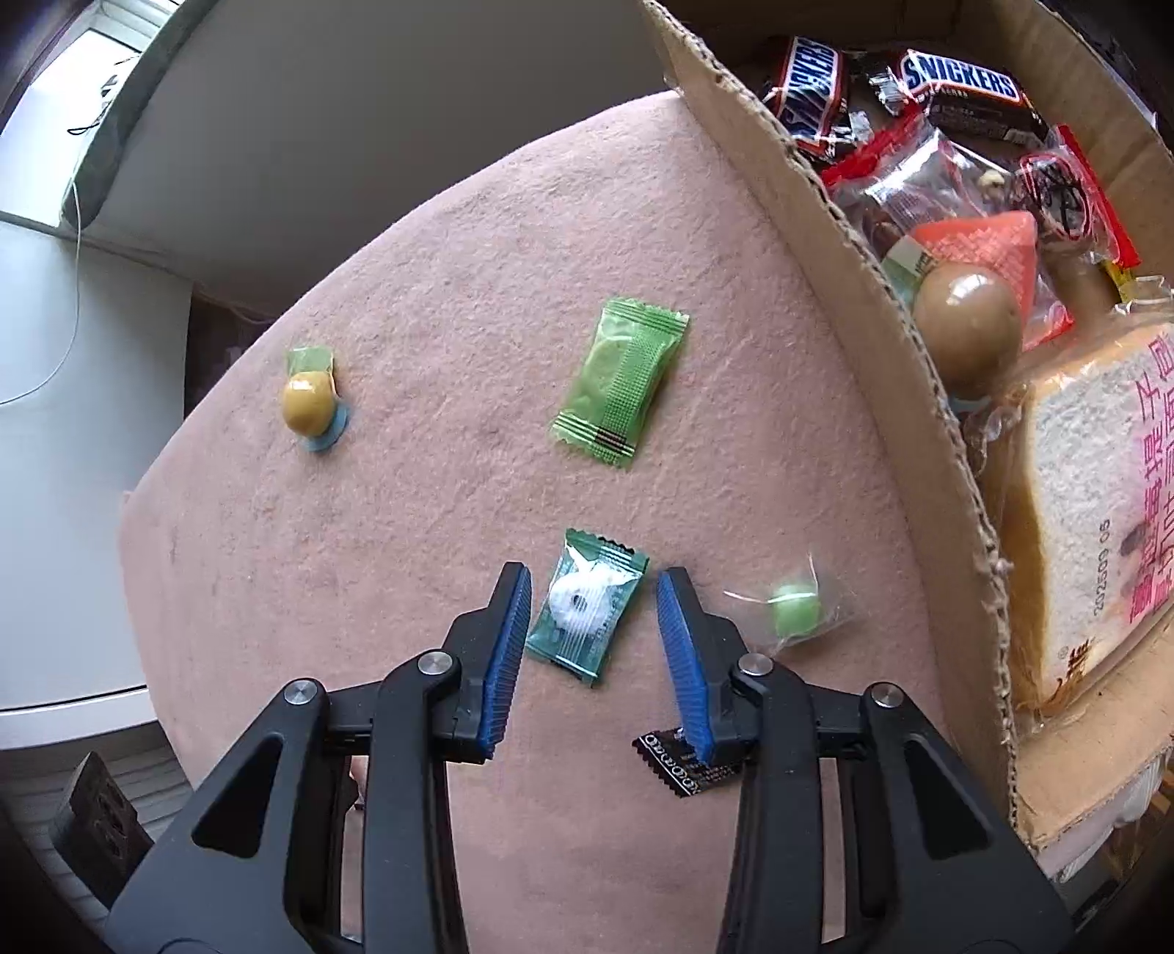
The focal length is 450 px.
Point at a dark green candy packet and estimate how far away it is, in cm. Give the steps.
Location: (584, 617)
Opposite edges: (548, 592), (619, 620)
Span in pixels = √((619 − 548)² + (620 − 592)²) = 76 px
True span ≈ 2.3 cm
Depth = focal length × true span ÷ span in pixels = 450 × 2.3 ÷ 76 = 13.6 cm
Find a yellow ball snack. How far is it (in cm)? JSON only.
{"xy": [307, 402], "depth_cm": 15.5}
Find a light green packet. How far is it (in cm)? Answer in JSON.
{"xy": [621, 382], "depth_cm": 12.6}
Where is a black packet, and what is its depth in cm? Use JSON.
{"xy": [679, 764], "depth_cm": 11.6}
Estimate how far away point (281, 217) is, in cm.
50.3
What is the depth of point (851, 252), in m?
0.057
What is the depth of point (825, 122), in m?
0.092
